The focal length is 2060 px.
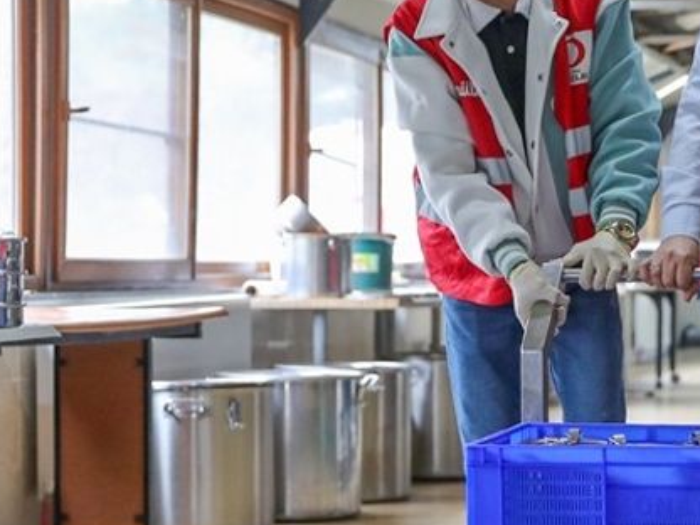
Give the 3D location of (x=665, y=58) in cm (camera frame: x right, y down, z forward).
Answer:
(179, -116, 1178)

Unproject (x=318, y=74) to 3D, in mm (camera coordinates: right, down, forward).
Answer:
(-154, -931, 10333)

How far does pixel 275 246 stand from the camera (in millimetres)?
9443

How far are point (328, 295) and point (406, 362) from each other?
80 cm

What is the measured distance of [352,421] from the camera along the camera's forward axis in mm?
7561

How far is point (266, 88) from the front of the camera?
9.43 metres

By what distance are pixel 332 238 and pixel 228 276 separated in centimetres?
101

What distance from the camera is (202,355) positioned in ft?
27.3

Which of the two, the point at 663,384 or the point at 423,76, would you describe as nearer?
the point at 423,76

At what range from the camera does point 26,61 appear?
6943 mm

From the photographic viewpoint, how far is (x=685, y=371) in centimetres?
1763

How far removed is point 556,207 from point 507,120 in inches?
6.8

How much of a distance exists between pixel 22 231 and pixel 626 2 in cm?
384

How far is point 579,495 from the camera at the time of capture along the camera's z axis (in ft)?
9.19

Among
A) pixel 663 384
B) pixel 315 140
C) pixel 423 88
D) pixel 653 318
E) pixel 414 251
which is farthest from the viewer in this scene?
pixel 653 318

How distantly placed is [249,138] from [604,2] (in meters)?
5.94

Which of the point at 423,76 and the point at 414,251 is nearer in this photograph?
the point at 423,76

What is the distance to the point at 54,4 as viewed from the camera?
7.08m

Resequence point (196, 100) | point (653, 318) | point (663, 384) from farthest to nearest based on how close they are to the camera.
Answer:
1. point (653, 318)
2. point (663, 384)
3. point (196, 100)

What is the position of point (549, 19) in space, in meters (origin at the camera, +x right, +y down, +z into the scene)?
(0.31, -0.38, 3.27)

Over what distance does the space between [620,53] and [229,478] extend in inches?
147

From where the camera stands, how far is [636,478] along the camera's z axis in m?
2.78

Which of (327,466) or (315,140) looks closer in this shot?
(327,466)
